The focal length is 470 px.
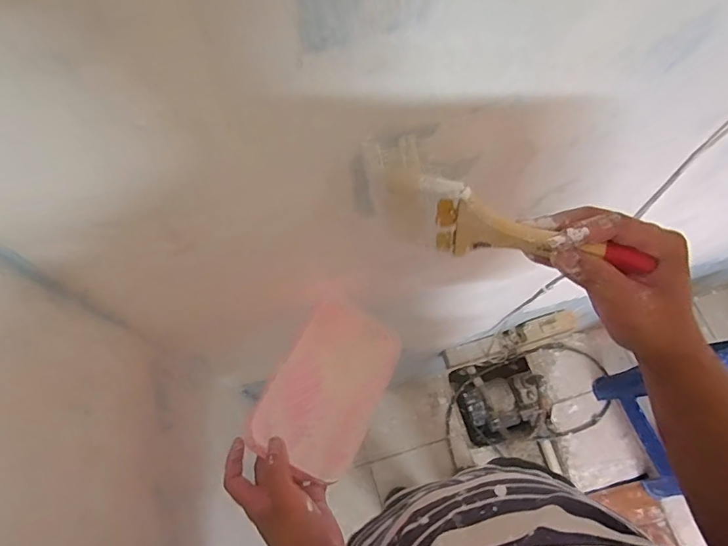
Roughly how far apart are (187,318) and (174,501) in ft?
0.640

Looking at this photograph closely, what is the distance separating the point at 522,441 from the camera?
1282 millimetres

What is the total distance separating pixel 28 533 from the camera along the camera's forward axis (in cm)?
28.4

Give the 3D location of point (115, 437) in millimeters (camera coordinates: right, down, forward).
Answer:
(-222, 147, 416)

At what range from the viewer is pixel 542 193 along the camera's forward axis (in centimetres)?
49.8

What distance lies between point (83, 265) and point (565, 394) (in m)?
1.368

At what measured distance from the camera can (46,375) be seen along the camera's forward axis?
341 mm

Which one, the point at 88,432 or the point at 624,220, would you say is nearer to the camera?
the point at 624,220

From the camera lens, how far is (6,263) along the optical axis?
0.324m

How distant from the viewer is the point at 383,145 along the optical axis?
0.343 meters

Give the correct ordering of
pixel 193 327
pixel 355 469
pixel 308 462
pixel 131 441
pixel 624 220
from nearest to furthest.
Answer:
pixel 624 220
pixel 131 441
pixel 308 462
pixel 193 327
pixel 355 469

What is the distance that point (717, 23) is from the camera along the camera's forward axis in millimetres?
333

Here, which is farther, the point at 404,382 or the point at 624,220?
the point at 404,382

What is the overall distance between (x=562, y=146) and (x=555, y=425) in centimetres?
117.0

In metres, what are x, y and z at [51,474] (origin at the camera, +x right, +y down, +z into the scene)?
(-0.214, 0.138, 0.319)

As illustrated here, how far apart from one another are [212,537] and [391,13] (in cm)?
56.9

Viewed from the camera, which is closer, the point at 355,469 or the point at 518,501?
the point at 518,501

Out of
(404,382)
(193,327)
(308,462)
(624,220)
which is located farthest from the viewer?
(404,382)

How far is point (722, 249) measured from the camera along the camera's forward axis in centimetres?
120.6

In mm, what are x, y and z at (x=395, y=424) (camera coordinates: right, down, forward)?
(90, 436, 1344)

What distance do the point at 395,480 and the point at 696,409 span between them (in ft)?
3.464

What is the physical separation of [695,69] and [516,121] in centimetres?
15.1

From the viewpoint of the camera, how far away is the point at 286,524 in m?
0.393
